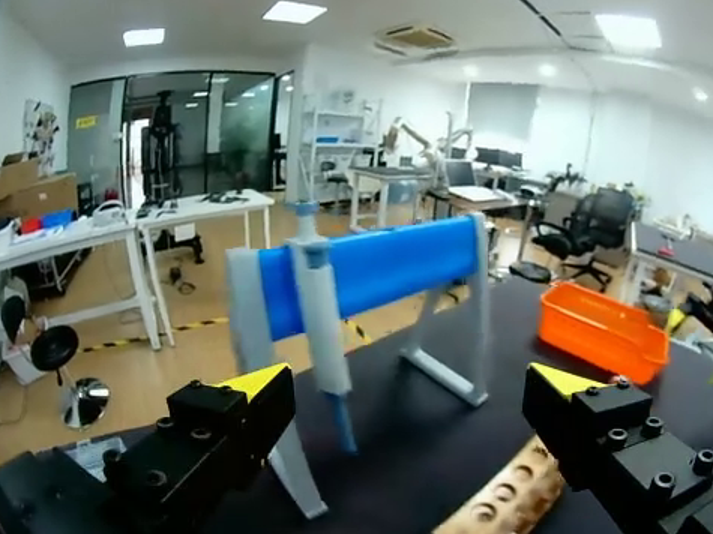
Prompt: Say the depth of pixel (610, 48).
Response: Somewhere near 2.01 meters.

Prompt: From this vantage point, how far off is pixel (484, 312)?
Response: I'd estimate 0.38 meters.

Prompt: What's the range from the camera to pixel (568, 99)?
Response: The camera is 3.91 meters from pixel (568, 99).

Prompt: Estimate how far from the lens pixel (140, 219) is.
Response: Pixel (140, 219) sits about 1.34 meters away.

Prompt: i need the depth for pixel (436, 429)
Response: Estimated at 0.38 meters.

Prompt: Is the gap between the camera and pixel (529, 15) smaller than 5 meters?
Response: yes

